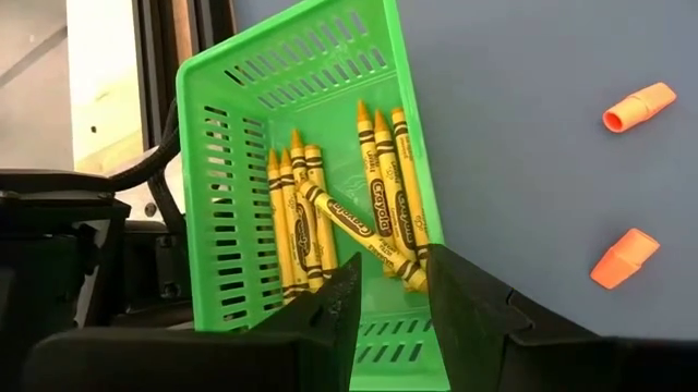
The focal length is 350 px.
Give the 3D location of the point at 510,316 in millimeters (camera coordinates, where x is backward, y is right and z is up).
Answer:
(-63, 28, -21)

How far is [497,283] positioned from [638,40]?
13.9 cm

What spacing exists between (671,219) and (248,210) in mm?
188

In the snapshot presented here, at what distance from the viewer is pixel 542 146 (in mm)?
157

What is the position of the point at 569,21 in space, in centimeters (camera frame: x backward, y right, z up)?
(-15.8, 9.8, 8.0)

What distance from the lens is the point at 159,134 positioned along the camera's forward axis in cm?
24.2

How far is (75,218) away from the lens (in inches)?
4.52

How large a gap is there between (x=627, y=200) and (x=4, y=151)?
127.56 inches

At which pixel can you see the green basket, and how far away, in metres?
(241, 120), 0.201 metres

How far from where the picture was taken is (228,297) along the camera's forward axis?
17.7 centimetres

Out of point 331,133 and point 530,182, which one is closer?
point 530,182

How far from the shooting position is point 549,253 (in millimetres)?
152

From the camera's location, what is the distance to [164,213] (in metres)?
0.176

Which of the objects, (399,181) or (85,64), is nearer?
(399,181)

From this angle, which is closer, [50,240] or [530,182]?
[50,240]

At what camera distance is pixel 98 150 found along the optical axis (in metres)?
0.297

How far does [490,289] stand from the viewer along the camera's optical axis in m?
0.074

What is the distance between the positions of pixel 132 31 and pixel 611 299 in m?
0.374
